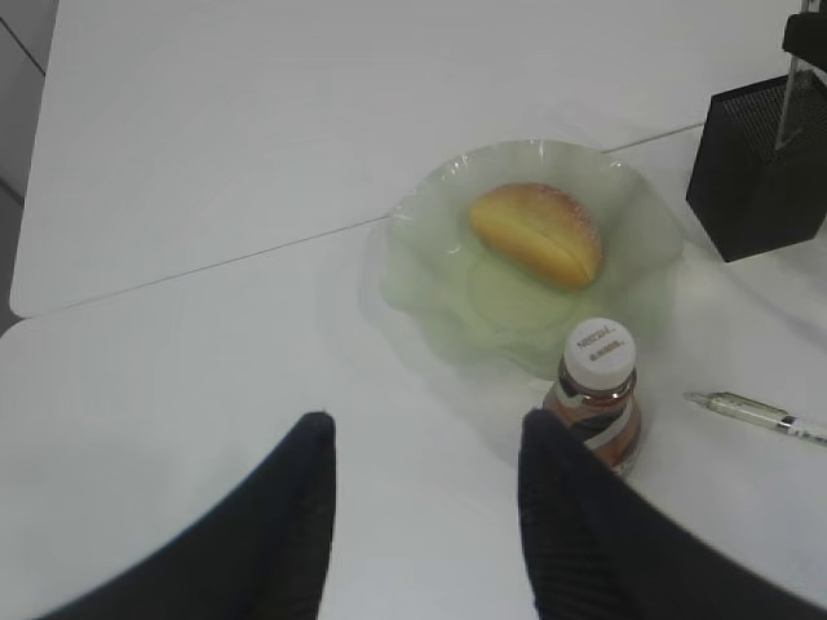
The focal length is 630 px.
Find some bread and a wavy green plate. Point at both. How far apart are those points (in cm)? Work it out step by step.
Bread: at (536, 233), depth ≈ 47.0 cm
Wavy green plate: at (427, 299), depth ≈ 49.2 cm
Offset across the image ≈ 9.4 cm
Depth offset = 49.2 − 47.0 = 2.2 cm
Straight-line distance = √(offset across the image² + depth offset²) = √(9.4² + 2.2²) = 9.7 cm
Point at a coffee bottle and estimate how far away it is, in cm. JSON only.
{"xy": [596, 389], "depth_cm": 30.3}
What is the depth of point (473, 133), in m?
0.62
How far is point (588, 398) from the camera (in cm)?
31.0
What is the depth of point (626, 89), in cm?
61.6
